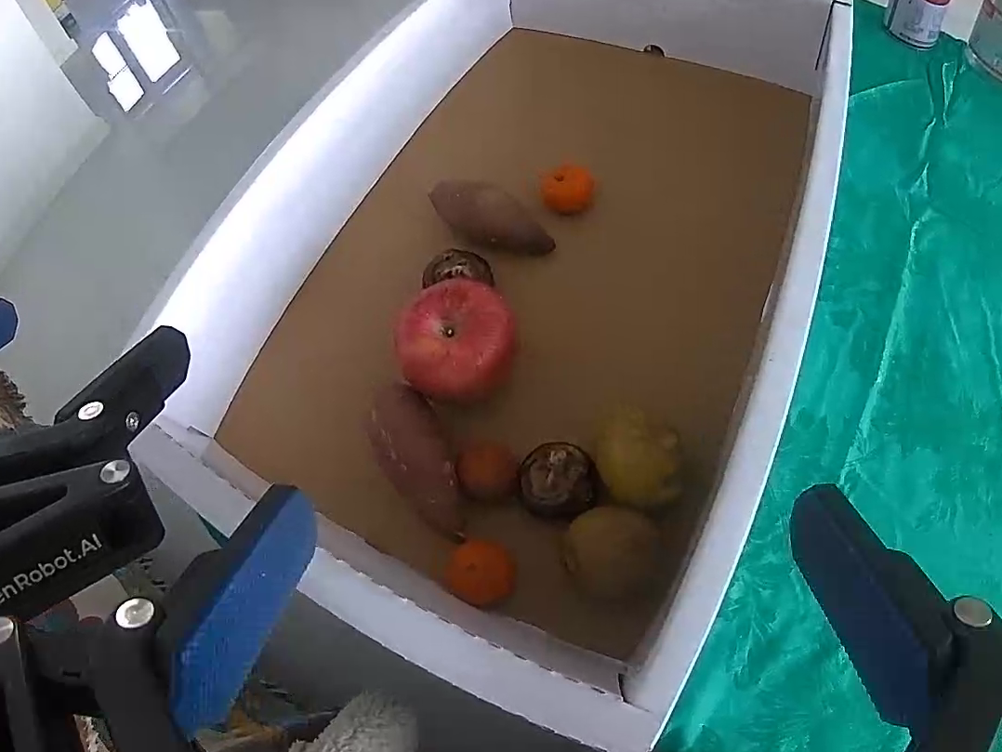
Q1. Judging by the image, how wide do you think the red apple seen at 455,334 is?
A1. 0.064 m

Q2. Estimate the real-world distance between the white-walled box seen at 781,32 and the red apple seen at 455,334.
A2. 0.338 m

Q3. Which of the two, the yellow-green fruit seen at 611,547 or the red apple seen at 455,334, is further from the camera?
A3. the red apple

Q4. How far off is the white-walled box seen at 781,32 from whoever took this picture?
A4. 0.380 m

